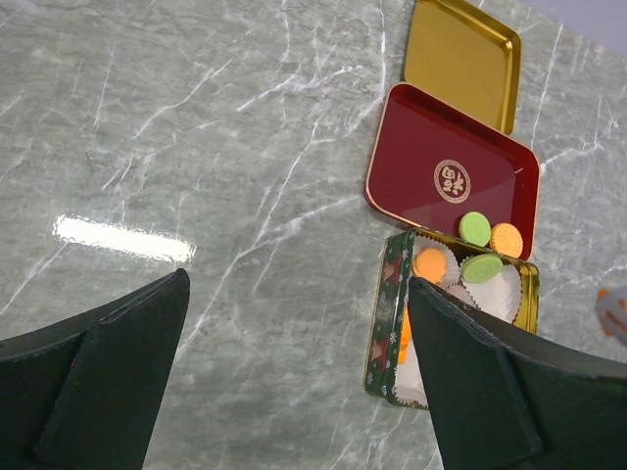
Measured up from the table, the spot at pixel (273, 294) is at 0 mm.
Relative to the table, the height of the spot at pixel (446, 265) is 22 mm.
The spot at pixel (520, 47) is 15 mm above the table.
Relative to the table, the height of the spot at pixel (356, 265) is 0 mm.
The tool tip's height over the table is 221 mm.
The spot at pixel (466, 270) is 27 mm above the table.
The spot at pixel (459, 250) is 26 mm above the table.
